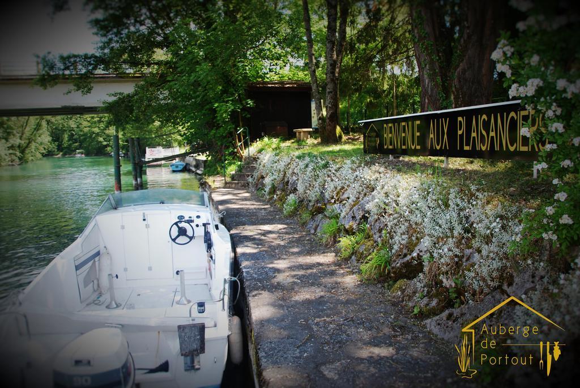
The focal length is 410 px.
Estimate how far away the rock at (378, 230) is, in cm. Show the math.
Endpoints: (375, 218), (381, 241)
Real size ≈ 34.5 cm
Apparent size = √((381 − 375)² + (241 − 218)²) = 24 px
Distance from the camera = focal length × real size ÷ apparent size = 410 × 34.5 ÷ 24 = 589.4 cm
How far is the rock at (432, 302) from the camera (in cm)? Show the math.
Endpoints: (415, 305), (449, 305)
Real size ≈ 34.5 cm
Apparent size = 449 − 415 = 34 px
Distance from the camera = focal length × real size ÷ apparent size = 410 × 34.5 ÷ 34 = 416.0 cm
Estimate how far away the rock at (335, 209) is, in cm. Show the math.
Endpoints: (326, 208), (342, 208)
Real size ≈ 29.3 cm
Apparent size = 342 − 326 = 16 px
Distance from the camera = focal length × real size ÷ apparent size = 410 × 29.3 ÷ 16 = 750.8 cm
